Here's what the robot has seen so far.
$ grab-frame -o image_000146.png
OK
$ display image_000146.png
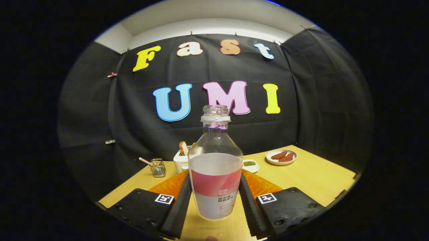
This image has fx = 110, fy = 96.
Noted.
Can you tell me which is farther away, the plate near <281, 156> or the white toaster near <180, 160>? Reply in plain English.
The plate is the more distant one.

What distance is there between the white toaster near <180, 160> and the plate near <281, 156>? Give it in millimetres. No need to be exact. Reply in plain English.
approx 557mm

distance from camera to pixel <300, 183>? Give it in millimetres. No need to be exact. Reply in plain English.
Pixel <300, 183> sits about 306mm away.

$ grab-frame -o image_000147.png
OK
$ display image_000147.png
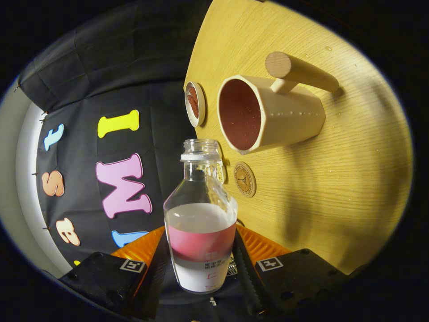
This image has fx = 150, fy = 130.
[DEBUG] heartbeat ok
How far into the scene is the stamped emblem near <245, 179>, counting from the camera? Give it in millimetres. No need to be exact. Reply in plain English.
Its depth is about 348mm.

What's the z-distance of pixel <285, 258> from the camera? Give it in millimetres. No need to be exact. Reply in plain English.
It's roughly 67mm from the lens.

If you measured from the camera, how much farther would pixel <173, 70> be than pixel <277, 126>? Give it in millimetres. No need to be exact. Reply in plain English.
About 702mm.

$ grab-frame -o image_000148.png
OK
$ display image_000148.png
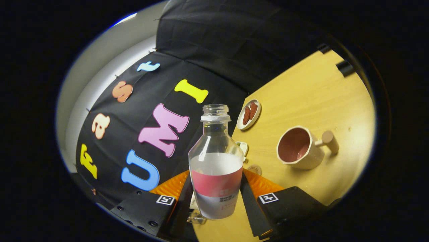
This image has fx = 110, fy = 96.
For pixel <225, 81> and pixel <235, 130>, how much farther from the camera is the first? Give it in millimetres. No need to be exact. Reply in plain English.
It's 254mm farther away.

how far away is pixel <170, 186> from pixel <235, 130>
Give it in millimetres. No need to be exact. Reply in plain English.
approx 698mm

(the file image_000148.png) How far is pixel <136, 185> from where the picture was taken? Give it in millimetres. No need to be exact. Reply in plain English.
477mm.

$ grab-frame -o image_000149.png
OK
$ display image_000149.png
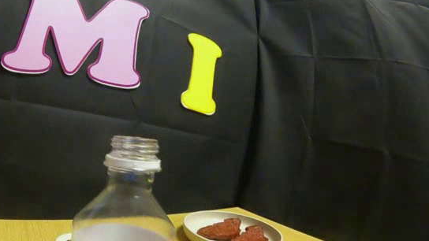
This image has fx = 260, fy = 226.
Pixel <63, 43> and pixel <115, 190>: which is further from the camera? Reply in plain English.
The more distant is pixel <63, 43>.

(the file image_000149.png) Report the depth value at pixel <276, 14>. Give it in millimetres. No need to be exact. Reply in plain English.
Approximately 1213mm.

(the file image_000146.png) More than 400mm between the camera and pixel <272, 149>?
yep

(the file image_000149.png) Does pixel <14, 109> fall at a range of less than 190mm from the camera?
nope

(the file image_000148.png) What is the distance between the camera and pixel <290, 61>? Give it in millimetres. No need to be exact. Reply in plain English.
The depth is 617mm.

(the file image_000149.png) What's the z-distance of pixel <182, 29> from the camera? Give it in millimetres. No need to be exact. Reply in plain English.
Pixel <182, 29> sits about 782mm away.

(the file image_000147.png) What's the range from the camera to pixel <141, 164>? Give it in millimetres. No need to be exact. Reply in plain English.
It's about 681mm away.

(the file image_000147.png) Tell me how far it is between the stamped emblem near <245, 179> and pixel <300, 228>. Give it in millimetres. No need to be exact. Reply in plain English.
189mm

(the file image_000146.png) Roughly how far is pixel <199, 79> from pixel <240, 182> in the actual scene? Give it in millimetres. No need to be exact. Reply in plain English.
813mm or so.

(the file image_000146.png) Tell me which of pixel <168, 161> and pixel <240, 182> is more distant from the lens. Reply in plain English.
Pixel <168, 161> is the farther one.

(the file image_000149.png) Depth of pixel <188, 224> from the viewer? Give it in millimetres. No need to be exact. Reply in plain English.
461mm or so.

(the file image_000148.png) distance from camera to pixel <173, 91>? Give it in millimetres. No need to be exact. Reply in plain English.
The depth is 813mm.

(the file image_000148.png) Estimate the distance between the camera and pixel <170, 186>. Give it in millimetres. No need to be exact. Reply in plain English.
Somewhere near 91mm.

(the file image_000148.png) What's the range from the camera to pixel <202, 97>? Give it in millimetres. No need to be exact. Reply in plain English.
Maybe 867mm.

